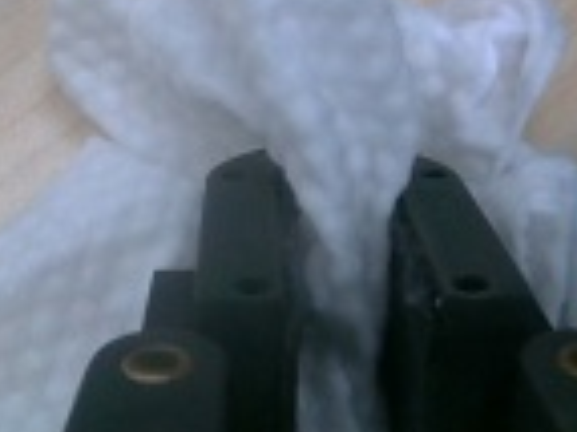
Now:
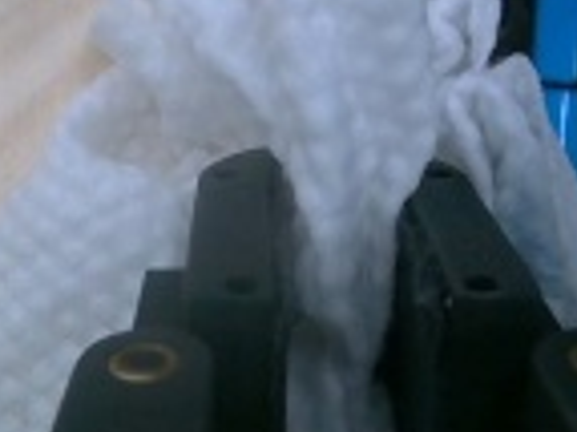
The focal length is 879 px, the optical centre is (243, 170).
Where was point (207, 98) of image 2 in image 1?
moved
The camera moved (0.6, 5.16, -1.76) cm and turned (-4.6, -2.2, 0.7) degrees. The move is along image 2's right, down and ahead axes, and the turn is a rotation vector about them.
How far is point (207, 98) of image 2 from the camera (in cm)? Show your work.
In image 1: it moved, so can't triangulate
Depth ≈ 9.7 cm
